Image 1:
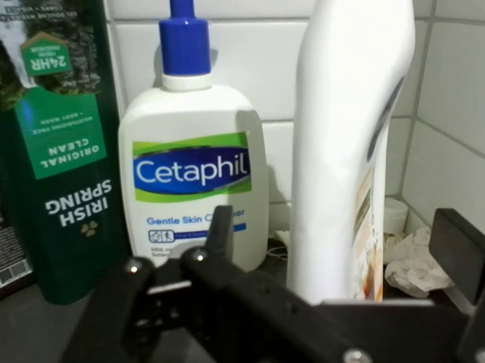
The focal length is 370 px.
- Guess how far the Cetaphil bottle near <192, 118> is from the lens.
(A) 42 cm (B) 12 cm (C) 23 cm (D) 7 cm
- C
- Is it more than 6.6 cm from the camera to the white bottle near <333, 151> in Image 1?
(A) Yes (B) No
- A
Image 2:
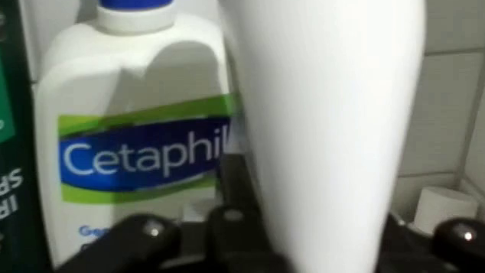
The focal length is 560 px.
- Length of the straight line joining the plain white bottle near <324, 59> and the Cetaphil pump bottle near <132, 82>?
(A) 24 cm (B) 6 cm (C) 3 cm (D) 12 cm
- D
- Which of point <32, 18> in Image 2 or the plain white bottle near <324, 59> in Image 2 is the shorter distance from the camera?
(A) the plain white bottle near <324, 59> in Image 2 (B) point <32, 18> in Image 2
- A
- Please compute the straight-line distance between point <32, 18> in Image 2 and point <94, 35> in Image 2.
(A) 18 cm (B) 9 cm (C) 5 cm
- C
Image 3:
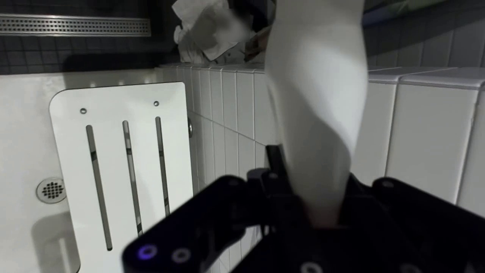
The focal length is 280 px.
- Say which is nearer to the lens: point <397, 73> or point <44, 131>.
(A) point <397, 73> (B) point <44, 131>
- A
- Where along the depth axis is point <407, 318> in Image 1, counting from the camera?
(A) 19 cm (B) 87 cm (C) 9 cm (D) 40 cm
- C
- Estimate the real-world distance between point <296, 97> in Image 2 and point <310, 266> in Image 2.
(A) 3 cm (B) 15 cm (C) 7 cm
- A
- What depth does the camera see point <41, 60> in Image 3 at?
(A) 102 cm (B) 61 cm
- A
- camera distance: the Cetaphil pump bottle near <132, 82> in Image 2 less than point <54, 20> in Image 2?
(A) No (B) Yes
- B
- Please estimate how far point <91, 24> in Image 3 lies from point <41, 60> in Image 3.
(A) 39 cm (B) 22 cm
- B
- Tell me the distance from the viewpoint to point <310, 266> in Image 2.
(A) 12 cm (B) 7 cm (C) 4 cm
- A
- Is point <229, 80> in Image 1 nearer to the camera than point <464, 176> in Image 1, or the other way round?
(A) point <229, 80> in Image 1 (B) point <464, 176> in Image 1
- B
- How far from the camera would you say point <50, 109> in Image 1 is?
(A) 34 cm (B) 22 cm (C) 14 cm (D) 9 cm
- B
